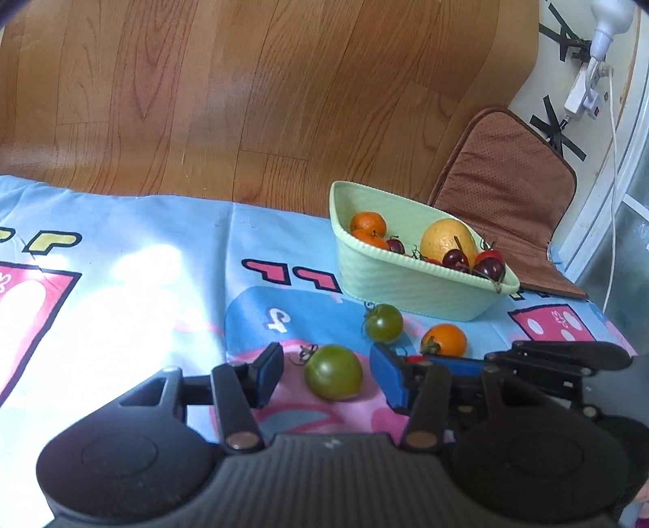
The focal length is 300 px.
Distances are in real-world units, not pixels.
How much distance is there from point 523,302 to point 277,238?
0.307 m

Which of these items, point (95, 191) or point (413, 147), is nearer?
point (95, 191)

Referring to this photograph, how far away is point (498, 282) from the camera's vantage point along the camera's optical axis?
0.215 m

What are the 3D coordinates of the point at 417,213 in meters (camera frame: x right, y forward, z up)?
(0.102, 0.351, 0.080)

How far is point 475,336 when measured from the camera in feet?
0.781

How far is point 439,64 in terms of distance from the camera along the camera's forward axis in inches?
11.45

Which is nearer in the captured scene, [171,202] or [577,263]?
[171,202]

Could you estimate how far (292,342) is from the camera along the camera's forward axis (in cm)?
17.6

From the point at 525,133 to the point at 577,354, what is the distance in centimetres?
40.3

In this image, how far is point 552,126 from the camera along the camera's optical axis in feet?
1.271

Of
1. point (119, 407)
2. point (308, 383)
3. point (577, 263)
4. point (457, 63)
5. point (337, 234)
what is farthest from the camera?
point (577, 263)

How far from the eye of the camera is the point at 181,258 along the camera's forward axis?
20.4 cm

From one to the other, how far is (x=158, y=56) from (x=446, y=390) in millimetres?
391

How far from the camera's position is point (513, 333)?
0.860 ft

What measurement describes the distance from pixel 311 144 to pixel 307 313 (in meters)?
0.241

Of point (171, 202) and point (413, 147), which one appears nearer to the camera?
point (171, 202)

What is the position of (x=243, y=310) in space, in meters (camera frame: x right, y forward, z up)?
(-0.057, 0.186, -0.020)

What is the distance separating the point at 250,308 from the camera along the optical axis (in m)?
0.190

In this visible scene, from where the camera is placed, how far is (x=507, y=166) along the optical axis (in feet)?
1.330

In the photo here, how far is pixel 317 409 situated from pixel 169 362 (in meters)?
0.081

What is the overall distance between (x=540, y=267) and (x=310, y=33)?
0.528 metres

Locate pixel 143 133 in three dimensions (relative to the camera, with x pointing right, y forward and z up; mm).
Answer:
(-228, 279, 175)

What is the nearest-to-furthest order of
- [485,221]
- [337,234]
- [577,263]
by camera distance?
[337,234], [485,221], [577,263]
